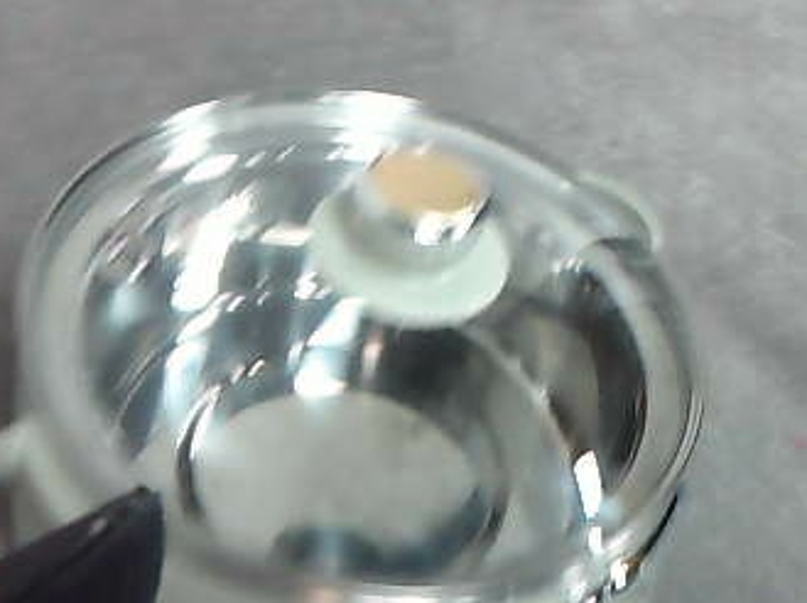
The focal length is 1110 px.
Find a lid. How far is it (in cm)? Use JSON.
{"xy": [310, 420], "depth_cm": 52.1}
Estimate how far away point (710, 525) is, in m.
0.549
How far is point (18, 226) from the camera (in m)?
0.571
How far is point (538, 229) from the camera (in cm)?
48.3
